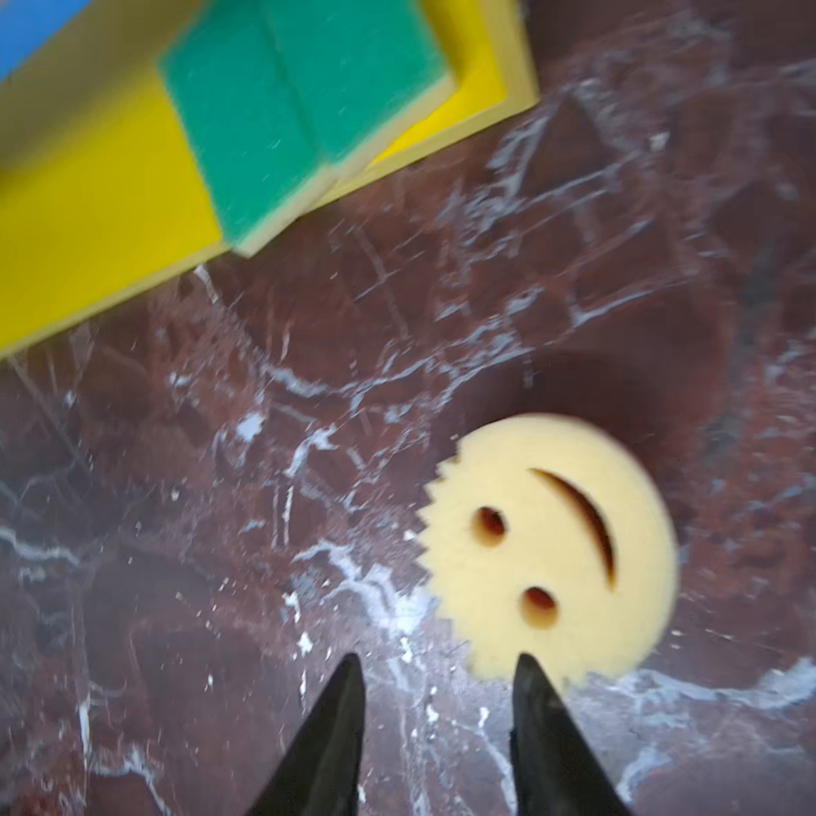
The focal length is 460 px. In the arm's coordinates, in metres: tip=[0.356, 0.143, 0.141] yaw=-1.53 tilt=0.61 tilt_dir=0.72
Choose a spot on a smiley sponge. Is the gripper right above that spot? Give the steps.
Smiley sponge: at (546, 539)
Spot straight below the gripper: (523, 545)
Error right in the image ≈ 0.009 m
Error up in the image ≈ 0.004 m
Image right, in the arm's axes = (cos(yaw), sin(yaw)) = (cos(-1.53), sin(-1.53)) = (0.041, -0.999)
Image up, in the arm's axes = (-sin(yaw), cos(yaw)) = (0.999, 0.041)
Move = error right × image right + error up × image up = 0.009 × (0.041, -0.999) + 0.004 × (0.999, 0.041) = (0.004, -0.009) m
Goal = tip + move = (0.356, 0.143) + (0.004, -0.009) = (0.360, 0.134) m
Distance to move = √(0.004² + (-0.009)²) = 0.010 m
Lined up (within 0.02 m)? 0.010 < 0.02, so yes
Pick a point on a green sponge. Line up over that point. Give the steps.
Green sponge: at (364, 63)
Spot straight below the gripper: (523, 545)
Error right in the image ≈ -0.071 m
Error up in the image ≈ 0.199 m
Image right, in the arm's axes = (cos(yaw), sin(yaw)) = (cos(-1.53), sin(-1.53)) = (0.041, -0.999)
Image up, in the arm's axes = (-sin(yaw), cos(yaw)) = (0.999, 0.041)
Move = error right × image right + error up × image up = -0.071 × (0.041, -0.999) + 0.199 × (0.999, 0.041) = (0.196, 0.079) m
Goal = tip + move = (0.356, 0.143) + (0.196, 0.079) = (0.552, 0.222) m
Distance to move = √(0.196² + 0.079²) = 0.211 m
Lined up already (within 0.02 m)? 0.211 ≥ 0.02, so no
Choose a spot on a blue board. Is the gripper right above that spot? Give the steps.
Blue board: at (7, 38)
Spot straight below the gripper: (523, 545)
Error right in the image ≈ -0.125 m
Error up in the image ≈ 0.151 m
Image right, in the arm's axes = (cos(yaw), sin(yaw)) = (cos(-1.53), sin(-1.53)) = (0.041, -0.999)
Image up, in the arm's axes = (-sin(yaw), cos(yaw)) = (0.999, 0.041)
Move = error right × image right + error up × image up = -0.125 × (0.041, -0.999) + 0.151 × (0.999, 0.041) = (0.146, 0.131) m
Goal = tip + move = (0.356, 0.143) + (0.146, 0.131) = (0.502, 0.274) m
Distance to move = √(0.146² + 0.131²) = 0.196 m
Lined up (within 0.02 m)? 0.196 ≥ 0.02, so no
